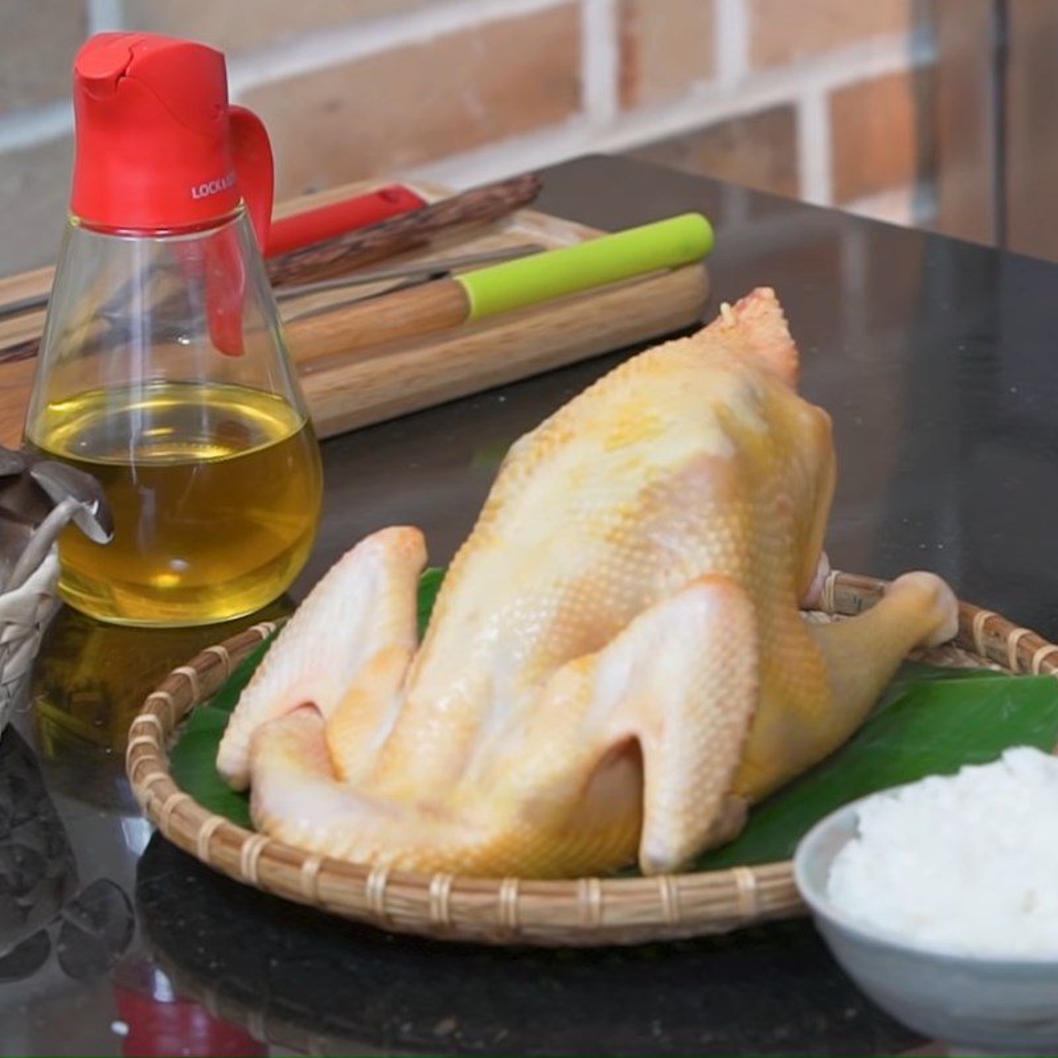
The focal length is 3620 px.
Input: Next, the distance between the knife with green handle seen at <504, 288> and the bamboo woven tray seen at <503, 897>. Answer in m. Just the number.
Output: 0.61
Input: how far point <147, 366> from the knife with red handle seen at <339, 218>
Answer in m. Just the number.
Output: 0.46
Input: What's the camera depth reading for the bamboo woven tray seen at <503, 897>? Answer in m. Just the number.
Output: 1.15
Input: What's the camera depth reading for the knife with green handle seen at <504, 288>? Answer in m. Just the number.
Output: 1.71
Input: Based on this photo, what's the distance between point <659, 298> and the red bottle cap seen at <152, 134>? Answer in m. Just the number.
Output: 0.48
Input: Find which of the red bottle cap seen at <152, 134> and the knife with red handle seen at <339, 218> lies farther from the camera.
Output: knife with red handle
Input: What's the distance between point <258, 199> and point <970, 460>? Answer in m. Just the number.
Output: 0.36
